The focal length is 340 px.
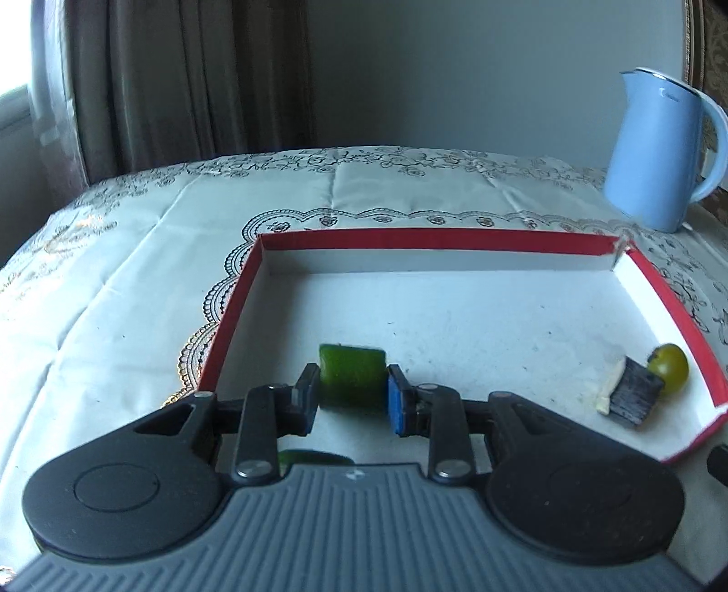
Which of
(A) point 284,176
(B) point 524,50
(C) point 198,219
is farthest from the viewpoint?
(B) point 524,50

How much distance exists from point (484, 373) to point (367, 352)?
8.1cm

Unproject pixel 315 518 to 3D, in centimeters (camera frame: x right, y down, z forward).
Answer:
(-0.7, 3.9, 4.8)

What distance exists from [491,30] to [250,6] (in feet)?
2.47

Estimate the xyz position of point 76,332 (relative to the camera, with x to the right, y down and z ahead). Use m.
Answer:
(-0.224, 0.035, 0.203)

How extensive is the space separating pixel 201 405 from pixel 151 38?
800 millimetres

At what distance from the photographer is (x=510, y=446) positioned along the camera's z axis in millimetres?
66

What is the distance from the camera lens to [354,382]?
138 mm

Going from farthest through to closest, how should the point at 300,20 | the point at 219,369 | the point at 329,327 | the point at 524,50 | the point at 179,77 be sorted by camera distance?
the point at 300,20, the point at 524,50, the point at 179,77, the point at 329,327, the point at 219,369

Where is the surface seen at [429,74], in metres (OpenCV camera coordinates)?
(0.243, -0.693, 0.921)

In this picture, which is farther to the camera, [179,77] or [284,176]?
[179,77]

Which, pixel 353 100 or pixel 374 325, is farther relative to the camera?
pixel 353 100

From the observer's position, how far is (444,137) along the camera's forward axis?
3.394ft

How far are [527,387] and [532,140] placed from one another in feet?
3.46

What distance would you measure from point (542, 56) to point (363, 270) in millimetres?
1040

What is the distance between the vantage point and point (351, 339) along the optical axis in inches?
7.96

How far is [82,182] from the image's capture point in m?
0.50

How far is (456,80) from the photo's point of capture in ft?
2.97

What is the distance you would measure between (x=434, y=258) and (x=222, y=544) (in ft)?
0.76

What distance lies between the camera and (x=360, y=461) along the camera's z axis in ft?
0.47

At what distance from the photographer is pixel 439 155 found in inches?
19.31

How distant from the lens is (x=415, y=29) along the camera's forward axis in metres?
0.84

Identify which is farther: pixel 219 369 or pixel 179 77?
pixel 179 77
